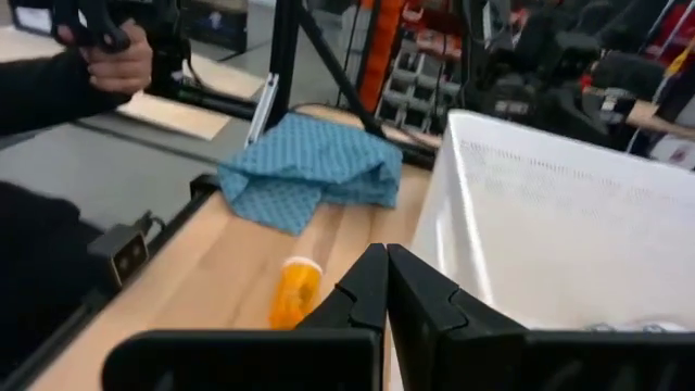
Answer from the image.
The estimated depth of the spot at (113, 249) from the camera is 31.3 cm.
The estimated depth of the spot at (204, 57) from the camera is 324.7 cm.
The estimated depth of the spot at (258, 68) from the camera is 329.5 cm.
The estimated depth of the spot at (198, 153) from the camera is 202.3 cm.
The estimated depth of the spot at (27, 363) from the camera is 27.2 cm.
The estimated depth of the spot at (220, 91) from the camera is 73.2 cm.
